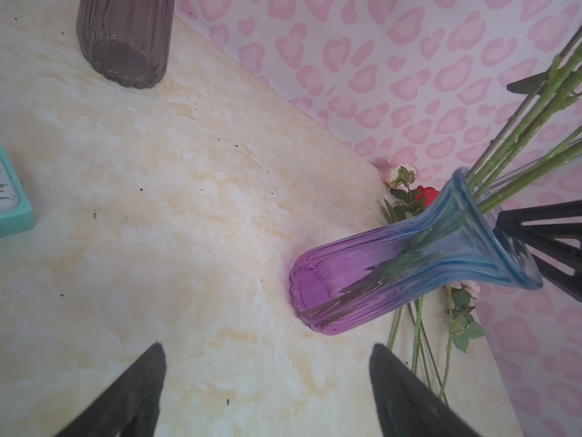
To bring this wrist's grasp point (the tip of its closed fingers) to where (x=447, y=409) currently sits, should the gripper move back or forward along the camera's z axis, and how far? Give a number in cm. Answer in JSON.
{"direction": "back", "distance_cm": 2.5}

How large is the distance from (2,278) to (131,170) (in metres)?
0.140

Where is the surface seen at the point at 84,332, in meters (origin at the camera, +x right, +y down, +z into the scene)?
(-0.165, 0.085, 0.179)

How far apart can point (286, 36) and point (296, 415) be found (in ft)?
1.982

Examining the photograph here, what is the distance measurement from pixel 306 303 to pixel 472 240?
0.178 meters

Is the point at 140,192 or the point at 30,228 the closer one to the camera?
the point at 30,228

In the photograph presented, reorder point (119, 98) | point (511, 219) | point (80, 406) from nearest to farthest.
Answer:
point (80, 406), point (511, 219), point (119, 98)

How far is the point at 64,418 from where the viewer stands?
0.154 metres

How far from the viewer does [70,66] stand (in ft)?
0.867

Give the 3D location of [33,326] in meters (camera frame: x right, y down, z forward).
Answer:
(-0.191, 0.075, 0.161)

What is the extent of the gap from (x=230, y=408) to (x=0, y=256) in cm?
22.5

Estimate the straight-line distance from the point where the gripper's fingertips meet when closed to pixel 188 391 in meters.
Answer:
0.169

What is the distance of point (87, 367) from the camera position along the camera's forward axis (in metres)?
0.172

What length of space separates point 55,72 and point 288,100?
18.14 inches

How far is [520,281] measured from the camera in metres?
0.185

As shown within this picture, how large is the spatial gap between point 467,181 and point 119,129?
360 mm

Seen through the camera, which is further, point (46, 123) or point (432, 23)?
point (432, 23)

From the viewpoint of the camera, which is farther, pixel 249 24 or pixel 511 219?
pixel 249 24

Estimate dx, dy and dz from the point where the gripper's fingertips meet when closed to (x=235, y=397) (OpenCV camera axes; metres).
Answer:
(-0.043, 0.111, 0.139)

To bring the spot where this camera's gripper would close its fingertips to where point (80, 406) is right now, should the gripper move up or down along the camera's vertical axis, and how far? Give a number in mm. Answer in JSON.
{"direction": "down", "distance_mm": 76}

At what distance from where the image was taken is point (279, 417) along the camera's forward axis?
0.252m

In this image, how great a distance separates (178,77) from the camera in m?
0.374

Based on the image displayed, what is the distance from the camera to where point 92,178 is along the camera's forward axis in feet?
0.753

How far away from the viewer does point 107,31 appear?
0.251m

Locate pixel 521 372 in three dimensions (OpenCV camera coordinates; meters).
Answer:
(0.556, 0.350, 0.662)

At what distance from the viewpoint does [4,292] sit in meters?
0.158

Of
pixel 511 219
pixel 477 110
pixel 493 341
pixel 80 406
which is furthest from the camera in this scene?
pixel 493 341
